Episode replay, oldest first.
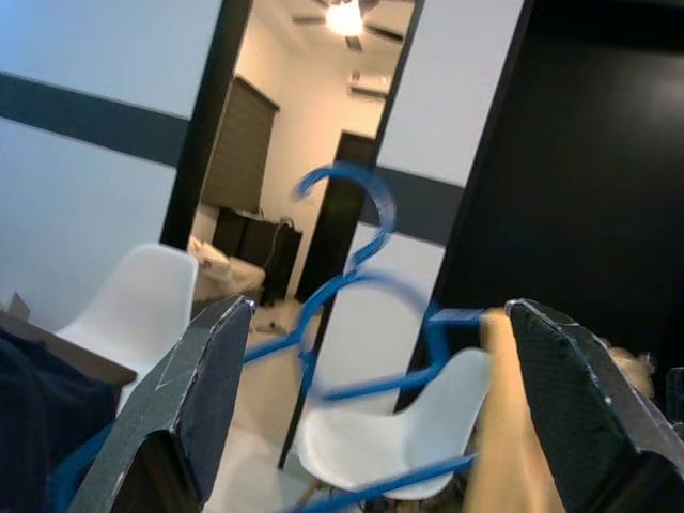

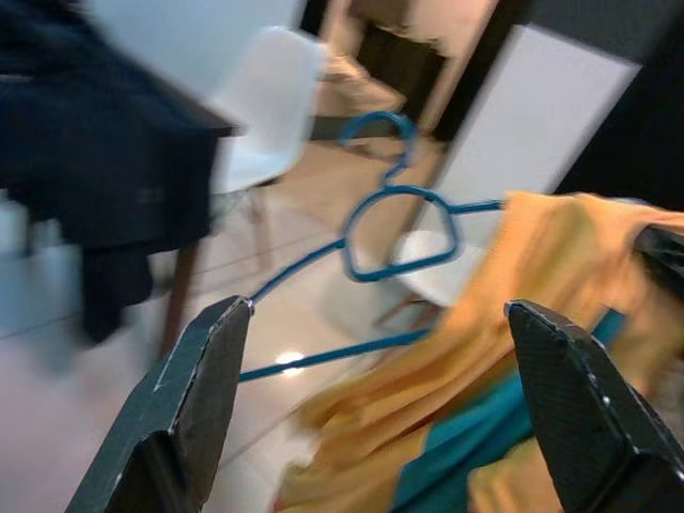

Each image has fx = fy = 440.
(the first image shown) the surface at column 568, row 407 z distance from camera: 82 millimetres
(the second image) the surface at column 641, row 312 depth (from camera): 226 millimetres
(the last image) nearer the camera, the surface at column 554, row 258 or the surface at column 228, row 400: the surface at column 228, row 400
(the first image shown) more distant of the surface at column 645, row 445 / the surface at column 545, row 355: the surface at column 545, row 355
